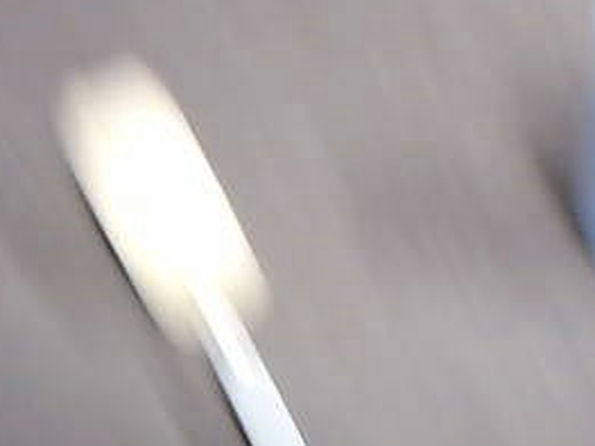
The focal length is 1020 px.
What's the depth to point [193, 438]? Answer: ~43.9cm
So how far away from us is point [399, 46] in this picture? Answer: ~63.9cm
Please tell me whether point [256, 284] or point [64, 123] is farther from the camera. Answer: point [64, 123]
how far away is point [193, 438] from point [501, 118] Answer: ~27.0cm
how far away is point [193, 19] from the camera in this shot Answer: ~65.0cm
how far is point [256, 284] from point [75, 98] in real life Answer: ~16.8cm
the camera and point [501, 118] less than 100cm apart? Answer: yes
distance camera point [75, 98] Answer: ~59.6cm
